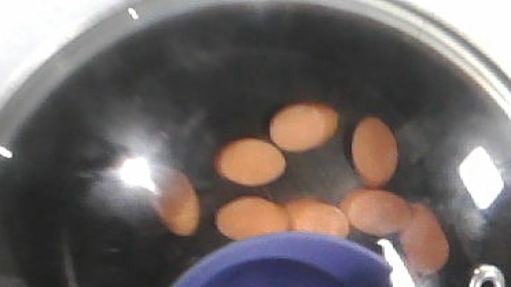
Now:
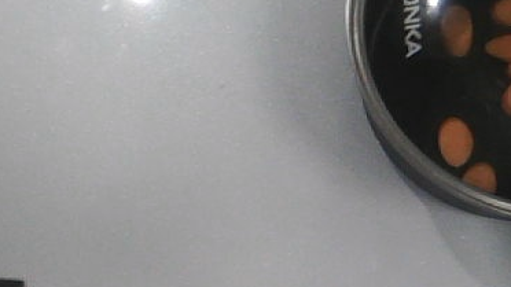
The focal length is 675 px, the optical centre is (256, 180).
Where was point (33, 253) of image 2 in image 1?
out of view
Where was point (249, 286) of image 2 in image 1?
out of view
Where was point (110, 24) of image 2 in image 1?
out of view
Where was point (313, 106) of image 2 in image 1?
out of view
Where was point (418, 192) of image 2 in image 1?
out of view
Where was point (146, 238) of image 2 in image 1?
out of view
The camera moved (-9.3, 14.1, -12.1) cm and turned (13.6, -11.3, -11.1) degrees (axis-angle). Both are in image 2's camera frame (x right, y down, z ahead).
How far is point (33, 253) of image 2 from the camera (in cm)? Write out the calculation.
Same point in image 1: out of view, so can't triangulate
Estimated depth ≈ 38.9 cm
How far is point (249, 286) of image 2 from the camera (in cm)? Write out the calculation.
Same point in image 1: out of view, so can't triangulate
Estimated depth ≈ 37.3 cm
